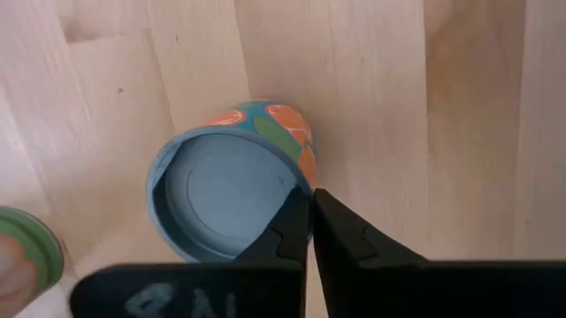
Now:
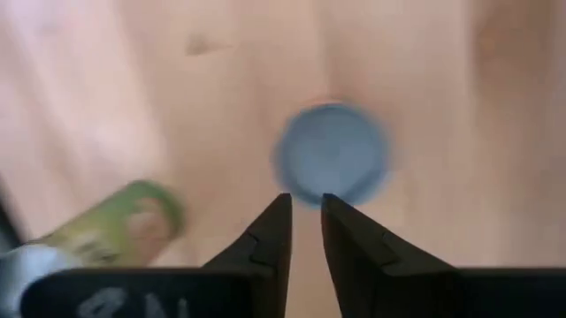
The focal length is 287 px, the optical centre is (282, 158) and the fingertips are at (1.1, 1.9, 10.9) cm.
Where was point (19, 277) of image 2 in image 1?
out of view
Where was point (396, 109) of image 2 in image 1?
[339, 127]
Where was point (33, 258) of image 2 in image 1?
out of view
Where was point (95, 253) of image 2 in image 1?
out of view
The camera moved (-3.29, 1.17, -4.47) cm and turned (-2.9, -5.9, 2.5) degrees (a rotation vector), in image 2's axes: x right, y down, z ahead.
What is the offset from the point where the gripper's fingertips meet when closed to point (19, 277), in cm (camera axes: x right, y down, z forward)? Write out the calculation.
Match in image 1: out of view, so can't triangulate
Depth: about 15.5 cm
Right of the camera = (x - centre x) * depth / focal length = (19 - 282) * 15.5 / 287 = -14.2 cm
Down from the camera = (y - centre y) * depth / focal length = (277 - 158) * 15.5 / 287 = 6.4 cm
From the fingertips = (right, down, depth) - fingertips = (-14.2, 6.4, 15.5) - (1.1, 1.9, 10.9) = (-15.3, 4.5, 4.6) cm
Between the fingers? no
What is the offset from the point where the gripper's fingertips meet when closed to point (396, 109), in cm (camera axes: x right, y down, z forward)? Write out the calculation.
Match in image 1: (339, 127)
Lens distortion: small
Corrected for the turn = (339, 127) rotated by (2.9, 5.9, -2.5) degrees = (369, 108)
Disparity in x = 369 - 396 = -27 px
Pixels from centre = 369 - 282 = 87 px
Depth = (focal length * move right - pixels from centre * move ahead) / disparity = (287 * (-3.29) - 87 * (-4.47)) / (-27) = (-944.23 - (-388.89)) / (-27) = -555.34 / (-27) = 20.6 cm
Right of the camera = (x - centre x) * depth / focal length = (396 - 282) * 20.6 / 287 = 8.2 cm
Down from the camera = (y - centre y) * depth / focal length = (109 - 158) * 20.6 / 287 = -3.5 cm
From the fingertips = (right, down, depth) - fingertips = (8.2, -3.5, 20.6) - (1.1, 1.9, 10.9) = (7.1, -5.4, 9.7) cm
Between the fingers? no
